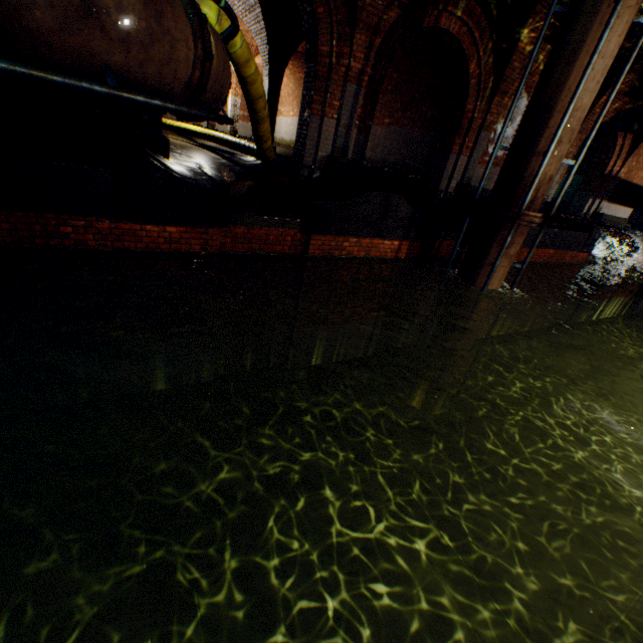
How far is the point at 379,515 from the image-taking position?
6.47 metres

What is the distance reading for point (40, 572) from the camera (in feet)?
15.1

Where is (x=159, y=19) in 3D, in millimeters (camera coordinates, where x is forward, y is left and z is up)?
(2945, 1486, 2766)

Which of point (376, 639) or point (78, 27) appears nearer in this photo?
point (78, 27)

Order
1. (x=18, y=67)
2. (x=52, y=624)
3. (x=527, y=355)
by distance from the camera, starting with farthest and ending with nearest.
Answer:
(x=527, y=355) → (x=52, y=624) → (x=18, y=67)

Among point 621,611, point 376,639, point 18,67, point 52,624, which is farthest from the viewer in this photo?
point 621,611

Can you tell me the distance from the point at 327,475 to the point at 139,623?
12.1ft

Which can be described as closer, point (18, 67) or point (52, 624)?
point (18, 67)

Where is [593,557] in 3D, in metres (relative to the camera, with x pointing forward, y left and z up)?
(6.64, -5.62, -4.87)

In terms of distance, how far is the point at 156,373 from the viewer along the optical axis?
21.6ft

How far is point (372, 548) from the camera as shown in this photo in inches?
234

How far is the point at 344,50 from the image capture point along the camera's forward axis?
23.4 ft

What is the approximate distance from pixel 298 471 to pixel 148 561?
2.87m

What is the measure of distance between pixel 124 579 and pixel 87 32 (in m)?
6.58

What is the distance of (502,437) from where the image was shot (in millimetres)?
9188

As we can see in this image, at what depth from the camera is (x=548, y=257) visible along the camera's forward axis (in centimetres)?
1162

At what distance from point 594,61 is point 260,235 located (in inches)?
243

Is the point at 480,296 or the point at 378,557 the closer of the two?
the point at 378,557

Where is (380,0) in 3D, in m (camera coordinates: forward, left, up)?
(6.60, -1.21, 6.59)

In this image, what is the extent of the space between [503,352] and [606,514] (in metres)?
6.01

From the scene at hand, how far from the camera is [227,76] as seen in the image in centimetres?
414

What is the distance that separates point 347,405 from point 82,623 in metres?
5.90

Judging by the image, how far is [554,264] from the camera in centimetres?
1172
